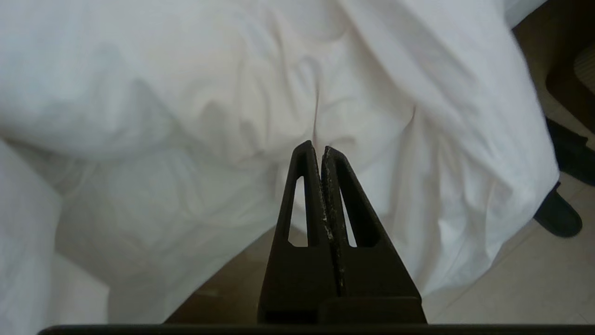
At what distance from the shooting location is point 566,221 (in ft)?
2.515

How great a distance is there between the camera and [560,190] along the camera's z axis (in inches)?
31.34

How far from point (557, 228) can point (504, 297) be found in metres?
0.225

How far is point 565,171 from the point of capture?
0.790 meters

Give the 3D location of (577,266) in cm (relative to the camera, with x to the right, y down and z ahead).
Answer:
(73.0, 25.8, 77.9)

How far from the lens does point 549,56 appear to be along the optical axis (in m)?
0.841

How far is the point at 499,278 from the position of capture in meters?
0.798

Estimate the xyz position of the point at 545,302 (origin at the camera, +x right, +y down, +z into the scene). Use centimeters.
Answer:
(64.9, 35.3, 78.0)

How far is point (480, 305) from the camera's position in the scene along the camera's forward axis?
2.600 feet

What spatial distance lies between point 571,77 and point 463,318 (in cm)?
68.1

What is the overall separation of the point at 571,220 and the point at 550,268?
137mm

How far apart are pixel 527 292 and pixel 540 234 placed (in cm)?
16.0

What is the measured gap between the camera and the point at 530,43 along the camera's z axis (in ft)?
2.765

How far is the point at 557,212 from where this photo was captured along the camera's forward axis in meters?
0.766

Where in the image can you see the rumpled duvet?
(260, 102)
